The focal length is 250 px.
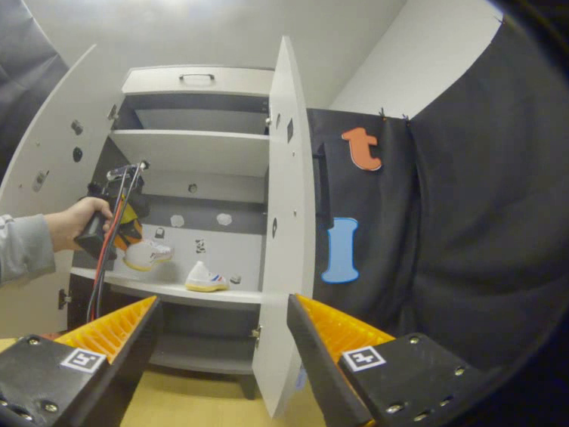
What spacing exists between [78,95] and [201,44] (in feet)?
5.76

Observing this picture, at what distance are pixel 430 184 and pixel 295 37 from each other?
66.18 inches

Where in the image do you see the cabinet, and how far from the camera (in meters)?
[193,171], 0.829 meters

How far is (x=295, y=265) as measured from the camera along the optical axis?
298 millimetres

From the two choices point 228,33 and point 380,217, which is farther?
point 228,33

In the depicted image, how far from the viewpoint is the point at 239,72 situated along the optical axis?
65.9cm

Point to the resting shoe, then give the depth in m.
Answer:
(205, 278), 0.489 m

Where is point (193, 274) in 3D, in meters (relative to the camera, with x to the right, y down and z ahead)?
(-0.191, 0.155, 0.487)

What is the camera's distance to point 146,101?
606 mm

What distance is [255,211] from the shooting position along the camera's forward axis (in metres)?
0.83

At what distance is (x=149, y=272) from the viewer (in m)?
0.69

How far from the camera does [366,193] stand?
3.698 feet

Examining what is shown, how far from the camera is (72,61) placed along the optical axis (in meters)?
1.15

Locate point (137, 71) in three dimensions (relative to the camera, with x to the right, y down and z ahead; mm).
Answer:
(-471, -562, 583)

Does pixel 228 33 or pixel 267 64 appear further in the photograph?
pixel 267 64

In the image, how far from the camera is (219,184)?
836 millimetres

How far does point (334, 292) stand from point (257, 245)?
1.487 feet

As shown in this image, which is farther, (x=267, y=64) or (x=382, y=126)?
(x=267, y=64)

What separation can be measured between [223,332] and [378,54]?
245.0cm
